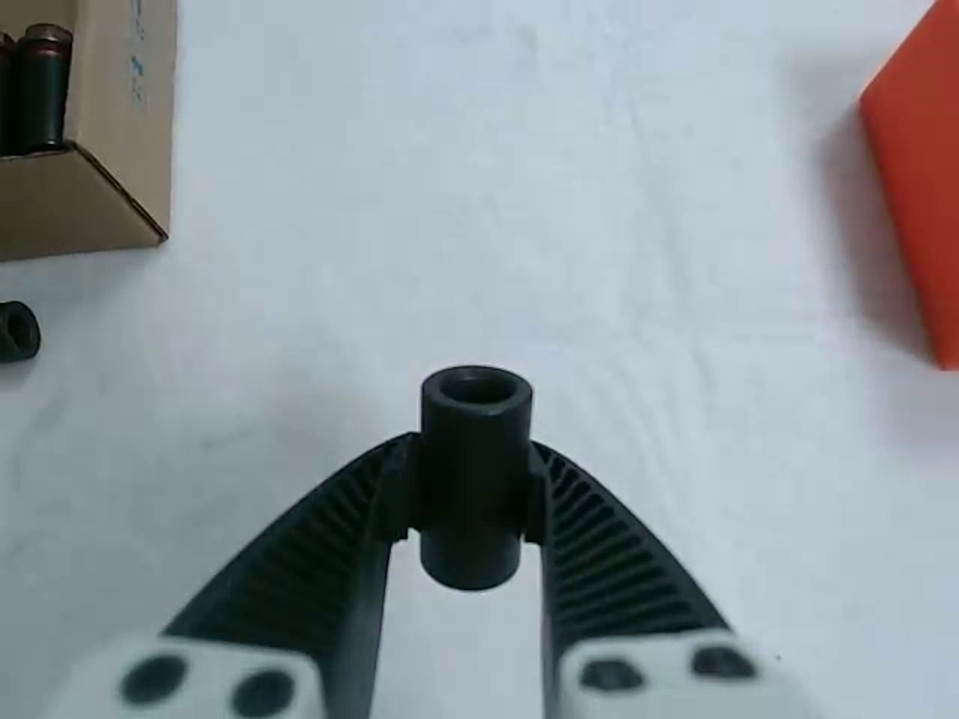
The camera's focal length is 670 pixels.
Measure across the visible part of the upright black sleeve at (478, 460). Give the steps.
True span ≈ 4.4 cm
Opposite edges: (478, 366), (478, 590)
Apparent span = 590 - 366 = 224 px
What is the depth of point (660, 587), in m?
0.091
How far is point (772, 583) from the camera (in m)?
0.186
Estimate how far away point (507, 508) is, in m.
0.127
